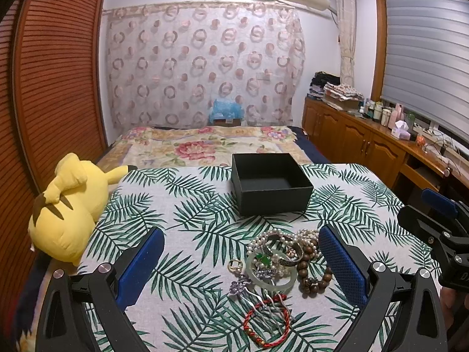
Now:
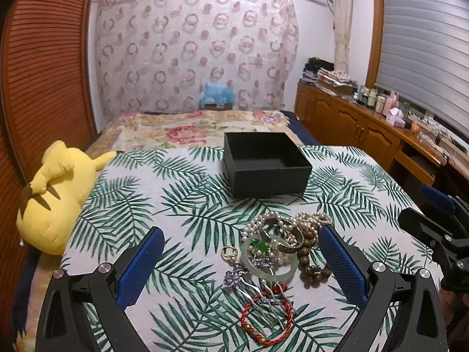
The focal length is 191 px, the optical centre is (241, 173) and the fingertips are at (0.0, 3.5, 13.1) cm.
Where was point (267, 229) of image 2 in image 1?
[270, 244]
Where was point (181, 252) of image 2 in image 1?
[192, 263]
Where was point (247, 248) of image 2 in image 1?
[251, 261]
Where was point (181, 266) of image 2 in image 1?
[191, 276]
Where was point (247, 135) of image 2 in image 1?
[254, 156]
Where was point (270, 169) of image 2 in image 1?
[274, 190]
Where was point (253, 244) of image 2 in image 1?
[256, 257]
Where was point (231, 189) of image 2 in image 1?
[238, 207]
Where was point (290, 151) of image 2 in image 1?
[293, 171]
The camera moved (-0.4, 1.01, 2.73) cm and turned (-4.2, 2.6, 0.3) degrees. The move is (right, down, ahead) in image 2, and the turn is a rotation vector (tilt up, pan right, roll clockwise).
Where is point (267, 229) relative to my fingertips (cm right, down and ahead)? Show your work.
Match in image 1: (270, 244)
Lens distortion: small
With the camera's turn undone = (270, 244) rotated by (4.2, -2.6, -0.3) degrees = (261, 228)
Disparity in x = 261 - 267 = -6 px, too small to triangulate
Depth by eye ~ 26.0 cm
Right of the camera ~ 3.6 cm
Down from the camera ~ 7.9 cm
From the fingertips = (right, down, depth) - fingertips = (3.6, 7.9, 26.0) - (0.0, 3.5, 13.1) = (3.6, 4.4, 12.9) cm
Between the fingers? no
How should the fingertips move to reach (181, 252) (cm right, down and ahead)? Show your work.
Match in image 1: (192, 263)
Lens distortion: too large to triangulate
Depth by eye ~ 21.7 cm
Right of the camera ~ -7.5 cm
Down from the camera ~ 9.9 cm
From the fingertips = (right, down, depth) - fingertips = (-7.5, 9.9, 21.7) - (0.0, 3.5, 13.1) = (-7.5, 6.4, 8.6) cm
Between the fingers? no
